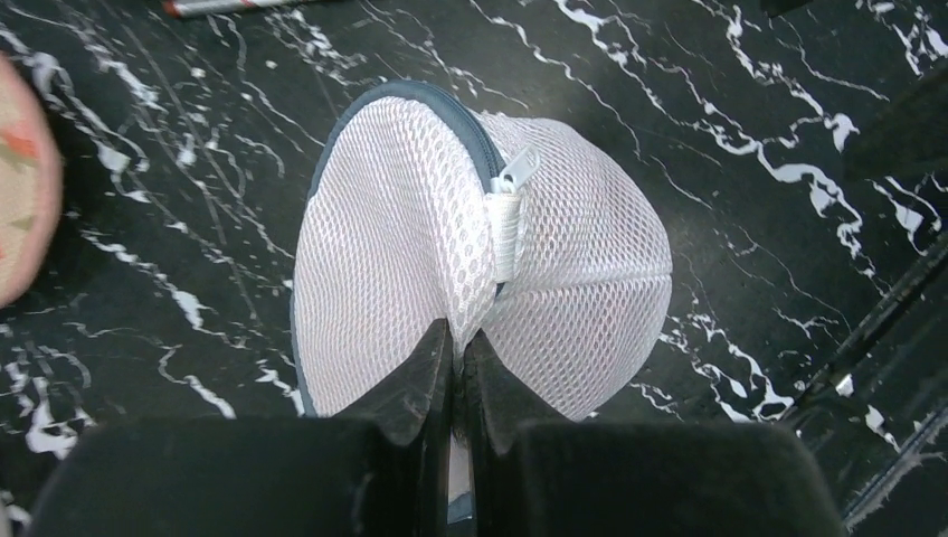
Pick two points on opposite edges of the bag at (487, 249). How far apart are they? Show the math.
True span ≈ 15.7 cm
Endpoints: (297, 247), (668, 252)
Span in pixels = √((668 − 297)² + (252 − 247)²) = 371 px
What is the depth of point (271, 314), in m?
0.317
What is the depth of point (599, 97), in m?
0.321
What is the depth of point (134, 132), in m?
0.316
